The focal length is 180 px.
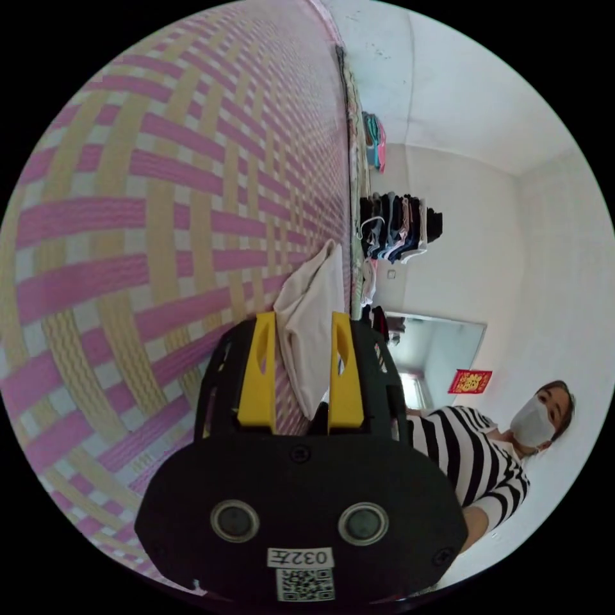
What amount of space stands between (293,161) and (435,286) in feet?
9.717

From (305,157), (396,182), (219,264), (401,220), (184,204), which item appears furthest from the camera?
(396,182)

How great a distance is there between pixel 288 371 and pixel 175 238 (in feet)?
0.645

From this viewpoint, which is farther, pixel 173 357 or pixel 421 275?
pixel 421 275

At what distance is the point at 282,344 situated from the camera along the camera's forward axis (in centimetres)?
20.5

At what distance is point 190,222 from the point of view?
0.082 meters

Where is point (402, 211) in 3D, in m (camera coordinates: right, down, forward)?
(0.525, -0.586, 0.849)

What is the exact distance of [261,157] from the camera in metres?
0.129

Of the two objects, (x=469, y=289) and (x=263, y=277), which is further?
(x=469, y=289)

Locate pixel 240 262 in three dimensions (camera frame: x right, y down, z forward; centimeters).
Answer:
(-5.4, -4.1, 13.1)

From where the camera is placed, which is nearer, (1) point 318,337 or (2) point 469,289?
(1) point 318,337

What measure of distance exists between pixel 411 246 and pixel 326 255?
87.3 cm

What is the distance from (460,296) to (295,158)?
3145 mm

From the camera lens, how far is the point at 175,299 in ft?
0.264

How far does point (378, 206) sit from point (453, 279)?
2.250 meters

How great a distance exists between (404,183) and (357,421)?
3010 millimetres

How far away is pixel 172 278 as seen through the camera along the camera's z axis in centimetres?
7.7

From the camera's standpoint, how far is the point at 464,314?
7.515 ft

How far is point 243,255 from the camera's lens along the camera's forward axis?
133mm

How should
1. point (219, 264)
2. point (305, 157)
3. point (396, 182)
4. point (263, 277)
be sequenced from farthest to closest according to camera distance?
point (396, 182) > point (305, 157) > point (263, 277) > point (219, 264)

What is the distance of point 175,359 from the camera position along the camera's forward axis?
82 millimetres

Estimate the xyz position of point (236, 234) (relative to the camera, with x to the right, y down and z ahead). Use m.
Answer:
(-0.055, -0.061, 0.121)

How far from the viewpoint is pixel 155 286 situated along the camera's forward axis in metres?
0.068
